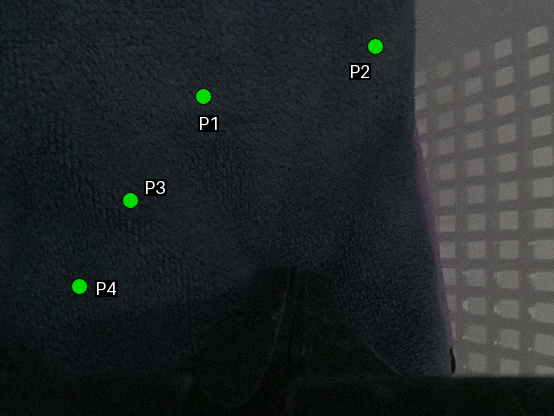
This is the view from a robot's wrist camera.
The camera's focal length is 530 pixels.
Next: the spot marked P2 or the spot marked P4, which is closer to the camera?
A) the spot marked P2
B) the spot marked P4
B)
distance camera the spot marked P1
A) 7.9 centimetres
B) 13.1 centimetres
B)
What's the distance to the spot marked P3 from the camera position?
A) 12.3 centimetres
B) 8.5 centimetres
A)
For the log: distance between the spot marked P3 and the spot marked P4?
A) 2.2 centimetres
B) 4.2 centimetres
A)
